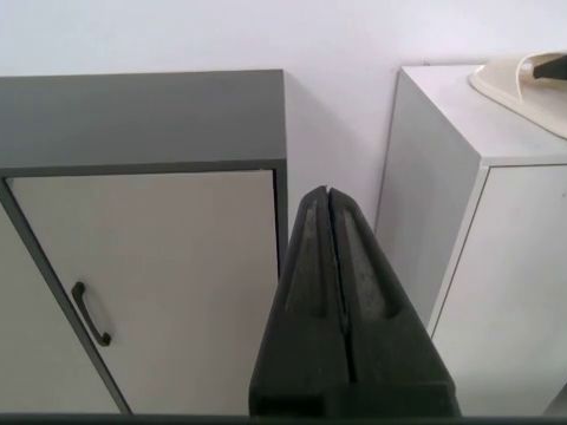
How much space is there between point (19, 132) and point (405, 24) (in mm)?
507

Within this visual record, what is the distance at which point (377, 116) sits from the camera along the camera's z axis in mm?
627

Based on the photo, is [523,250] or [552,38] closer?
[523,250]

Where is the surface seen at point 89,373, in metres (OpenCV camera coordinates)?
(-0.278, 0.232, 0.563)

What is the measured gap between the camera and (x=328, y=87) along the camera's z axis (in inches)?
23.65

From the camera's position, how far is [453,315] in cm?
48.3

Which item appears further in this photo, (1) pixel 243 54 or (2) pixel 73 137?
(1) pixel 243 54

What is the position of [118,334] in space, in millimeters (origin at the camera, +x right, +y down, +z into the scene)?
(-213, 159, 509)

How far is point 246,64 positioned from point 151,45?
0.136m

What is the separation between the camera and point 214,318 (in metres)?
0.489

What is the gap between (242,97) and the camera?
494 mm

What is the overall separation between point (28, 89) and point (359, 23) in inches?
18.47

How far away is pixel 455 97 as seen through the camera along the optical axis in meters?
0.472

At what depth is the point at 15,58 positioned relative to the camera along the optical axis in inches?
22.75

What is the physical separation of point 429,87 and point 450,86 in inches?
1.20

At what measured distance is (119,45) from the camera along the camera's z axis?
56.5cm

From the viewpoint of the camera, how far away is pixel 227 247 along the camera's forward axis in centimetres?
41.9

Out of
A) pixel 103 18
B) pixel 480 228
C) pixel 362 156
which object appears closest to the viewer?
pixel 480 228

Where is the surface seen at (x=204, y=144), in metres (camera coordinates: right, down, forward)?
(-0.077, -0.067, 0.389)

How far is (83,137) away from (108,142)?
0.034 meters

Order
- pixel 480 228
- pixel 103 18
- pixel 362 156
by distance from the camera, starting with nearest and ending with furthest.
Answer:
pixel 480 228, pixel 103 18, pixel 362 156

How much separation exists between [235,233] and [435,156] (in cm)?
25.0
